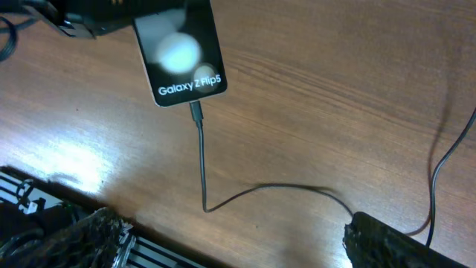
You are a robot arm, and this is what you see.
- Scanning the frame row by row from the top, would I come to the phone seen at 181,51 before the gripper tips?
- Yes.
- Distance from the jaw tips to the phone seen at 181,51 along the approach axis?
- 14.9 cm.
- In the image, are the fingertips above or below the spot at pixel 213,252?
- Above.
